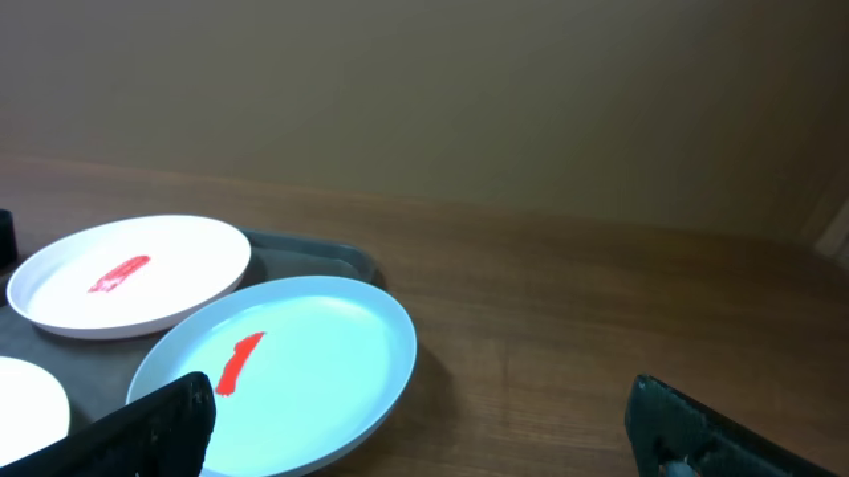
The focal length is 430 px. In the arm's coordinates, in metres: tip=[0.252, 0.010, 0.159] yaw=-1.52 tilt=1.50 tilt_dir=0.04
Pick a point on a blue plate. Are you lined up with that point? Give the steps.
Blue plate: at (285, 371)
Going straight down, the gripper lands: below the picture
Error right in the picture ~ -0.080 m
Error up in the picture ~ 0.155 m
Picture right, in the arm's axes = (cos(yaw), sin(yaw)) = (cos(-1.52), sin(-1.52)) = (0.051, -0.999)
Picture up, in the arm's axes = (-sin(yaw), cos(yaw)) = (0.999, 0.051)
Move = error right * picture right + error up * picture up = -0.080 * (0.051, -0.999) + 0.155 * (0.999, 0.051) = (0.151, 0.088) m
New position = tip + move = (0.252, 0.010) + (0.151, 0.088) = (0.403, 0.098) m
Length of the move = sqrt(0.151**2 + 0.088**2) = 0.175 m
Lined up (within 0.02 m)? 0.175 >= 0.02, so no
